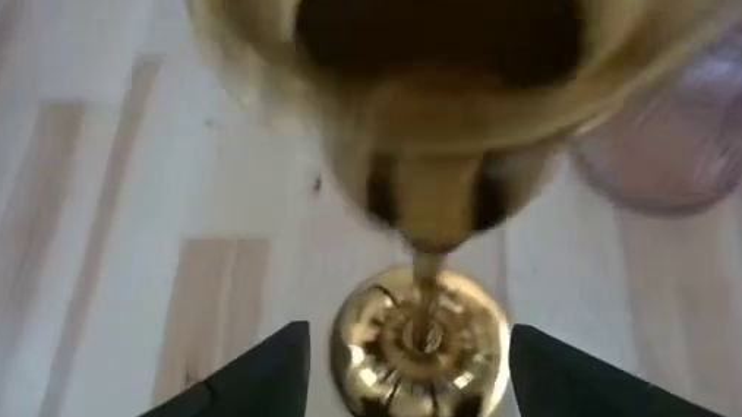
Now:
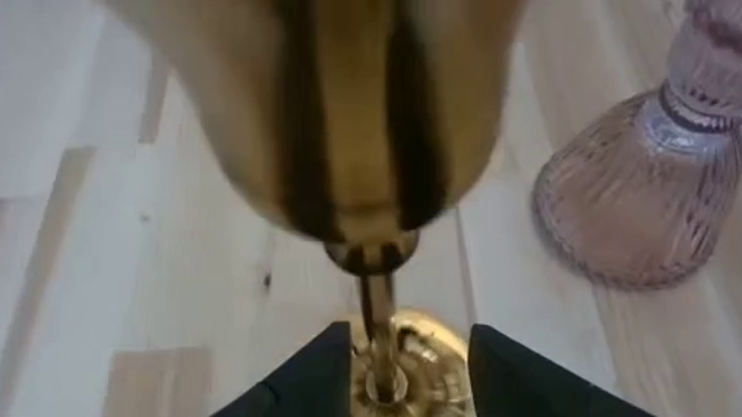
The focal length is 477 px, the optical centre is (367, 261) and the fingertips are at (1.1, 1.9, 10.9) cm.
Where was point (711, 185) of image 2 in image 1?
out of view
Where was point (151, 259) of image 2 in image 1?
[215, 161]
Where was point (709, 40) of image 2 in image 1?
out of view
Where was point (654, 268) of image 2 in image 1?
[679, 194]
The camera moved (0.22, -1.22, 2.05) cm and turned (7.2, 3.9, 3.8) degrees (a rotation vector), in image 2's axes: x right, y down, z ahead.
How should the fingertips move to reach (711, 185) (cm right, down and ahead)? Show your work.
Match in image 1: out of view, so can't triangulate
Depth by eye ~ 14.5 cm
Right of the camera ~ 10.6 cm
Down from the camera ~ -2.4 cm
From the fingertips = (right, down, depth) - fingertips = (10.6, -2.4, 14.5) - (1.1, 1.9, 10.9) = (9.5, -4.3, 3.6) cm
Would closing now pinch that exact spot? no
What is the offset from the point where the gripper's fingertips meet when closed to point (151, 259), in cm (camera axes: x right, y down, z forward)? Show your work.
Match in image 1: (215, 161)
Lens distortion: small
With the camera's turn undone = (215, 161) rotated by (-7.2, -3.9, -3.8) degrees = (177, 232)
Parallax in y = 232 - 259 = -27 px
Pixels from centre = 232 - 261 = -29 px
Depth = (focal length * move down - pixels from centre * move ahead) / parallax = (477 * (-1.22) - (-29) * 2.05) / (-27) = (-581.94 - (-59.45)) / (-27) = -522.49 / (-27) = 19.4 cm
Right of the camera = (x - centre x) * depth / focal length = (151 - 367) * 19.4 / 477 = -8.8 cm
Down from the camera = (y - centre y) * depth / focal length = (259 - 261) * 19.4 / 477 = -0.1 cm
From the fingertips = (right, down, depth) - fingertips = (-8.8, -0.1, 19.4) - (1.1, 1.9, 10.9) = (-9.9, -2.0, 8.5) cm
Would closing now pinch that exact spot? no
